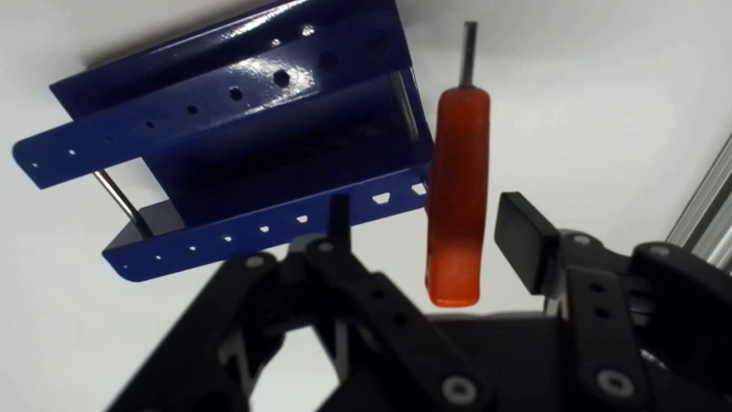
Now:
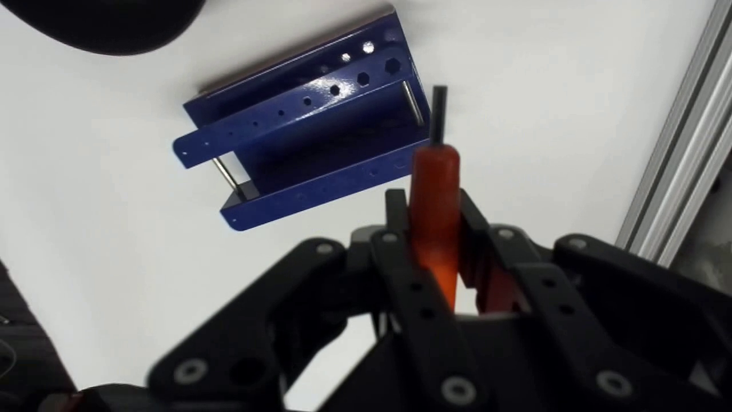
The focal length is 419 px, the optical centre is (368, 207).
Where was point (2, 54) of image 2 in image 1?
out of view
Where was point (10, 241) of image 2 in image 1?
out of view
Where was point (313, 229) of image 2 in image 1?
hidden
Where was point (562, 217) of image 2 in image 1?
hidden
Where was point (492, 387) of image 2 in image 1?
on the gripper
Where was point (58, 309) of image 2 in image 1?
out of view
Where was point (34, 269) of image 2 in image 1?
out of view
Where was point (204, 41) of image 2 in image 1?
out of view
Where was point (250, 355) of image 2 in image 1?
on the gripper
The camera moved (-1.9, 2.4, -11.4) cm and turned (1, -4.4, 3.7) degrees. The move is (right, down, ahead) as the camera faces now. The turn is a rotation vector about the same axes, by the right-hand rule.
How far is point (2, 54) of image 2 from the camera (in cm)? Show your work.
In image 1: out of view, so can't triangulate
Depth by eye ≈ 39.7 cm
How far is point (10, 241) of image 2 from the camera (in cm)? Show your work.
In image 1: out of view, so can't triangulate
Depth by eye ≈ 50.2 cm
